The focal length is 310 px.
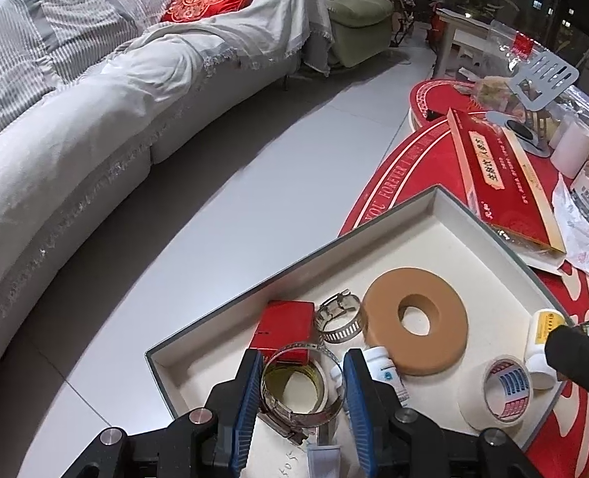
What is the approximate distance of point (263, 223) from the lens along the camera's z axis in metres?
0.864

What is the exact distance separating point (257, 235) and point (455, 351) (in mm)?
695

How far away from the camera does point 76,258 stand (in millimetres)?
778

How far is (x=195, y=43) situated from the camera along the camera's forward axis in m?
0.729

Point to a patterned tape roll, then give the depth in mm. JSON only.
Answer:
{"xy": [504, 386], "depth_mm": 173}

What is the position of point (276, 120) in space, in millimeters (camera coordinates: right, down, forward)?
(-79, -506, 1224)

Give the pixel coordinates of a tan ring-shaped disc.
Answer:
(416,323)

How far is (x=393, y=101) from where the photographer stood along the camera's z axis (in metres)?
1.432

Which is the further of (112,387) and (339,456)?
(112,387)

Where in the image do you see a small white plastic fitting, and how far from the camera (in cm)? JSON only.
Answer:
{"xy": [323, 476], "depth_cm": 12.4}

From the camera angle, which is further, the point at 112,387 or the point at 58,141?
the point at 112,387

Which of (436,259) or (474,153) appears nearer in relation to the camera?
(436,259)

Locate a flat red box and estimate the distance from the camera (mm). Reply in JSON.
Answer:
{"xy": [283, 328], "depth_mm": 178}

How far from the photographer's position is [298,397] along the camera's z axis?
0.580 ft

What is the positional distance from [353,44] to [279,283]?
5.408 ft

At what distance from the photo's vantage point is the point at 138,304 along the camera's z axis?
696 mm

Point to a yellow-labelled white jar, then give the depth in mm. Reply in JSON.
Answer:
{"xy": [541, 335], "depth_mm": 173}

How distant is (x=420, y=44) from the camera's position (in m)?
2.489

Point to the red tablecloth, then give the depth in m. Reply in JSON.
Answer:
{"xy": [408, 162], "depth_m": 0.347}

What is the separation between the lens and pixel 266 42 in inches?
36.88

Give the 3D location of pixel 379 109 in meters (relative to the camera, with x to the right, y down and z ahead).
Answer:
(0.405, -0.646, 1.355)

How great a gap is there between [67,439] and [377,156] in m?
1.332

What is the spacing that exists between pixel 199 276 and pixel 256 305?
58.5 centimetres
